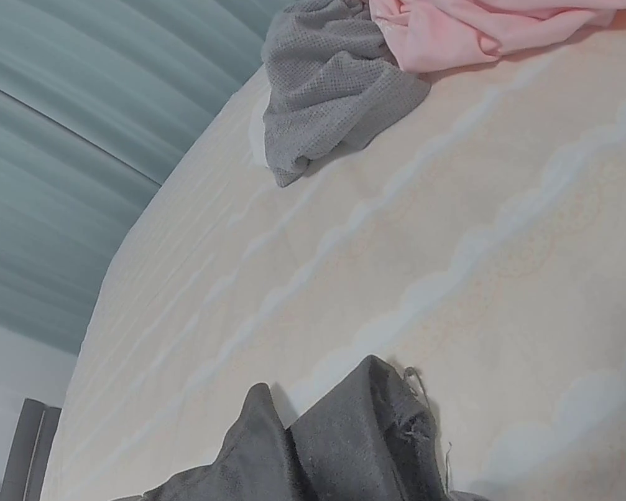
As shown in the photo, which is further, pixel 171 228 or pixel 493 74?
pixel 171 228

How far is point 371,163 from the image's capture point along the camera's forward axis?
9.04 inches

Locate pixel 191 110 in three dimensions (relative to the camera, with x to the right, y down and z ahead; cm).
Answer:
(-49.7, -61.2, 131.9)

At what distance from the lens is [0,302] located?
1.666 meters

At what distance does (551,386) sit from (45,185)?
6.333ft

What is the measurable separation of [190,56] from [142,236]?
31.82 inches

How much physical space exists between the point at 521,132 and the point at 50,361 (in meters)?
2.925

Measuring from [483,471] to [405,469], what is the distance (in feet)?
0.090

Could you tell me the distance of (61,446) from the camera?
1.762 feet

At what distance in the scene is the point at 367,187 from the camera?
0.217 metres

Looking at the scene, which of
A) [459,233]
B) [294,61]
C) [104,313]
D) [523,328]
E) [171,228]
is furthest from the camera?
[104,313]

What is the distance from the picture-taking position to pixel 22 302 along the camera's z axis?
1710 mm

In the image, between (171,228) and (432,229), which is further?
(171,228)

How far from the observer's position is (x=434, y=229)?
0.522ft

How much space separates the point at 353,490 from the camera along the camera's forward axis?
0.094m

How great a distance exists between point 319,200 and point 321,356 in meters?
0.127

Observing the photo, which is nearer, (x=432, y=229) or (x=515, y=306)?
(x=515, y=306)

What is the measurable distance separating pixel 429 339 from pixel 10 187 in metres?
2.018

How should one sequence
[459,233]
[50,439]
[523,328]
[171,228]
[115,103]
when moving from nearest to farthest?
[523,328]
[459,233]
[171,228]
[115,103]
[50,439]

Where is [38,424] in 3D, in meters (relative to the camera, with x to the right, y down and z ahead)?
(-1.883, 1.057, 1.514)

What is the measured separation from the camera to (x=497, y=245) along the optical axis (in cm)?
13.1

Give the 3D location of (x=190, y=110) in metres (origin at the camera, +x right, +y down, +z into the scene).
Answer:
(-0.500, -0.613, 1.319)

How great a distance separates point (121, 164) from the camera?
138.4cm
